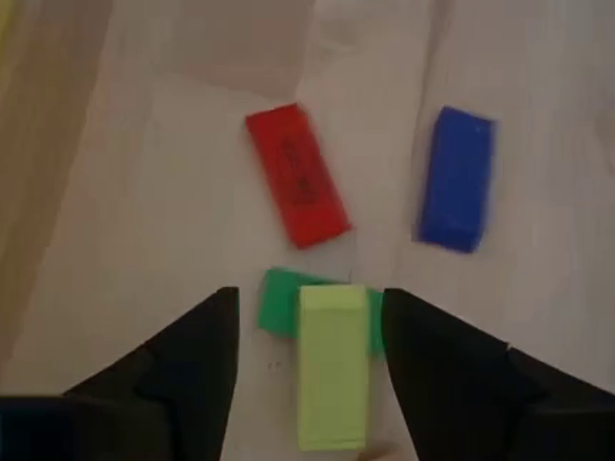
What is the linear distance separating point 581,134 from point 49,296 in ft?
0.656

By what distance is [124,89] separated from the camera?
15.2 cm

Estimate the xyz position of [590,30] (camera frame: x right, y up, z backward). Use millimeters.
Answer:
(117, 83, -199)

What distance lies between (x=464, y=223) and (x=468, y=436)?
9.9 cm

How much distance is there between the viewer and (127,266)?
0.462 ft

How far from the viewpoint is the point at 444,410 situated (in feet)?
0.256

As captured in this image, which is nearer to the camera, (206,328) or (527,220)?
(206,328)

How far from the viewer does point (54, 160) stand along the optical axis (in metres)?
0.143

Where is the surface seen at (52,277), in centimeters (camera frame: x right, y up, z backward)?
(-7.8, -1.4, -13.5)

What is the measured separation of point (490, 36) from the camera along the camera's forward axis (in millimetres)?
188

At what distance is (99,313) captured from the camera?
0.136 meters

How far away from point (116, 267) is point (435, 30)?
147mm

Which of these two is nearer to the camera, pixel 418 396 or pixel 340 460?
pixel 418 396

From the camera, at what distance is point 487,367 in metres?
0.069

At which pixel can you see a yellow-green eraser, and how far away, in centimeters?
(331,366), 14.2 centimeters

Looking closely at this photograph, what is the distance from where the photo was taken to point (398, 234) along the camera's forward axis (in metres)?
0.161

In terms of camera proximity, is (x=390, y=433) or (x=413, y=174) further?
(x=413, y=174)

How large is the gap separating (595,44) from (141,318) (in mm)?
207
